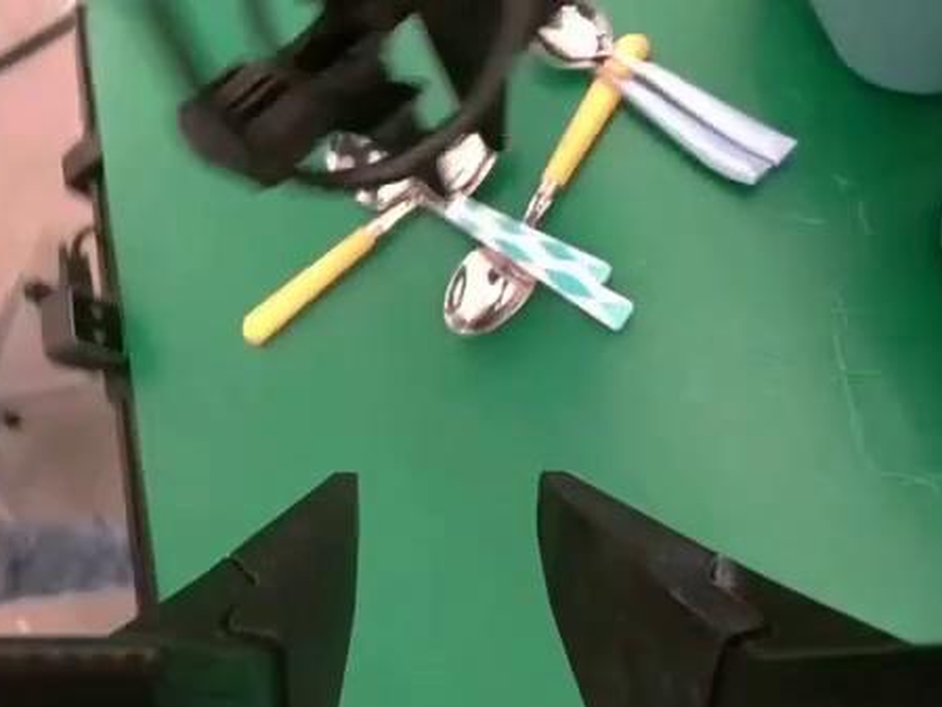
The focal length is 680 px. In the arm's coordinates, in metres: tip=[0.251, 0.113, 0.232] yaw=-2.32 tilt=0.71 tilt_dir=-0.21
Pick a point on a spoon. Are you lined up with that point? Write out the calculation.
Spoon: at (491, 286)
Going straight down, the gripper lands at: (607, 531)
Offset right in the image ~ -0.046 m
Offset up in the image ~ 0.123 m
Image right, in the arm's axes = (cos(yaw), sin(yaw)) = (cos(-2.32), sin(-2.32)) = (-0.681, -0.732)
Image up, in the arm's axes = (-sin(yaw), cos(yaw)) = (0.732, -0.681)
Move = offset right * image right + offset up * image up = -0.046 * (-0.681, -0.732) + 0.123 * (0.732, -0.681) = (0.121, -0.050) m
New position = tip + move = (0.251, 0.113) + (0.121, -0.050) = (0.372, 0.063) m
Distance to move = sqrt(0.121**2 + (-0.050)**2) = 0.131 m
Lined up (within 0.02 m)? 0.131 >= 0.02, so no
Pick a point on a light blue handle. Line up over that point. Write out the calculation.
Light blue handle: at (567, 269)
Going straight down, the gripper lands at: (607, 531)
Offset right in the image ~ -0.009 m
Offset up in the image ~ 0.128 m
Image right, in the arm's axes = (cos(yaw), sin(yaw)) = (cos(-2.32), sin(-2.32)) = (-0.681, -0.732)
Image up, in the arm's axes = (-sin(yaw), cos(yaw)) = (0.732, -0.681)
Move = offset right * image right + offset up * image up = -0.009 * (-0.681, -0.732) + 0.128 * (0.732, -0.681) = (0.100, -0.081) m
New position = tip + move = (0.251, 0.113) + (0.100, -0.081) = (0.351, 0.032) m
Distance to move = sqrt(0.100**2 + (-0.081)**2) = 0.129 m
Already lined up (within 0.02 m)? 0.129 >= 0.02, so no
